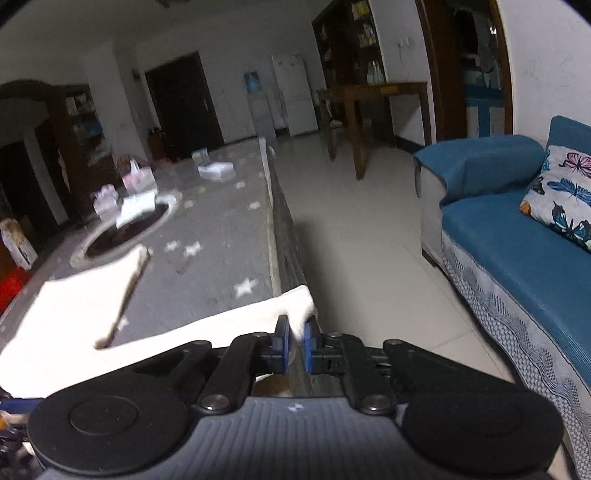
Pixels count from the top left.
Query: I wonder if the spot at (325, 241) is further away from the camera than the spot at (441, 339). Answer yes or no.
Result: yes
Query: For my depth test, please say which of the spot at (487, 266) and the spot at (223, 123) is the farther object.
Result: the spot at (223, 123)
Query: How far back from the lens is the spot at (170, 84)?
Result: 12 feet
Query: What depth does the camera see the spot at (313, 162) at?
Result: 9 feet
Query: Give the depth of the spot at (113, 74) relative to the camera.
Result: 9 feet
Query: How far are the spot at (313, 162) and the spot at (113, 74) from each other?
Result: 11 feet
